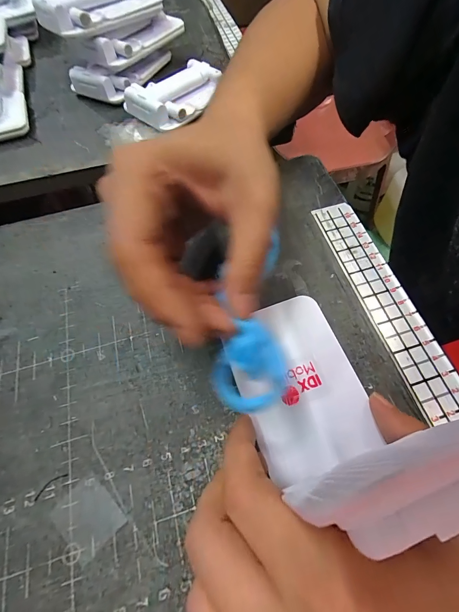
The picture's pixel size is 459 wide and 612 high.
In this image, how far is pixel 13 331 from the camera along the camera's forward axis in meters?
0.21

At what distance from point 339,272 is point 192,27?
384 mm

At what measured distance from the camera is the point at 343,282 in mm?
213

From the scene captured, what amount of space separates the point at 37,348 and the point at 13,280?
0.200 ft

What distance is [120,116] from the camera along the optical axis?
303 millimetres

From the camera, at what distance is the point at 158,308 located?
4.77 inches

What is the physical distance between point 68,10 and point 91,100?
0.237 feet

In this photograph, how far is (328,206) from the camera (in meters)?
0.24

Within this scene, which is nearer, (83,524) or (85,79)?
(83,524)

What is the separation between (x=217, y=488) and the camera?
0.447 ft

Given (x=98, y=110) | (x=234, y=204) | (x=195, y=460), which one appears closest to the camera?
(x=234, y=204)

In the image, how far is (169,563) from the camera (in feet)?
0.52

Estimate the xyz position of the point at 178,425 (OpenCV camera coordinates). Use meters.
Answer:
(-0.028, 0.067, 0.183)

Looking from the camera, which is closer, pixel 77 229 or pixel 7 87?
pixel 77 229

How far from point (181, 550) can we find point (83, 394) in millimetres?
96

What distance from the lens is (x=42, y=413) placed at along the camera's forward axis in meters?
0.19

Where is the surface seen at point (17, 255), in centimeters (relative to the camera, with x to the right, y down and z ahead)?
(-16.0, -4.0, 23.9)

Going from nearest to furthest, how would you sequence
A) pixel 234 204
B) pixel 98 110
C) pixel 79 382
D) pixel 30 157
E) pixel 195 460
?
pixel 234 204, pixel 195 460, pixel 79 382, pixel 30 157, pixel 98 110

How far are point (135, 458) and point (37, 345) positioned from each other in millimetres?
98

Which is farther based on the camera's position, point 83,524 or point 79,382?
point 79,382

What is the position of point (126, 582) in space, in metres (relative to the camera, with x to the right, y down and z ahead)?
(-0.047, 0.126, 0.156)

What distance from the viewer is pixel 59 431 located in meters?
0.19

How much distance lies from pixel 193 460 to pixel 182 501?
0.061 ft
